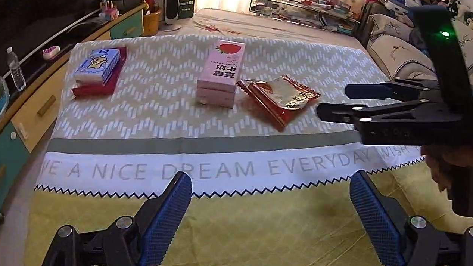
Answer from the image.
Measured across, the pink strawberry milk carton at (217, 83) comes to 4.8 centimeters.
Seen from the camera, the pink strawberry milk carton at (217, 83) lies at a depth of 27.2 centimeters.
